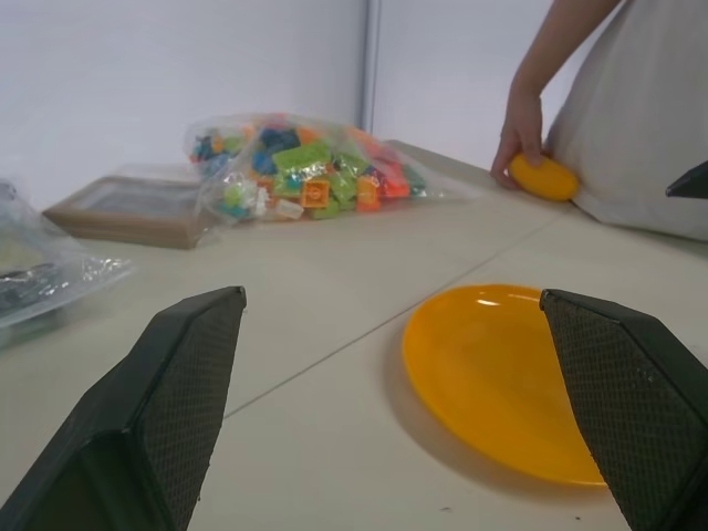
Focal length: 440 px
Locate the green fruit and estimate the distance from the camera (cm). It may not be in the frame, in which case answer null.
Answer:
null
Camera distance of point x=297, y=371? Use cm. Digits only.
Answer:
31.5
Distance of point x=451, y=485 from camera < 50 cm?
Answer:
yes
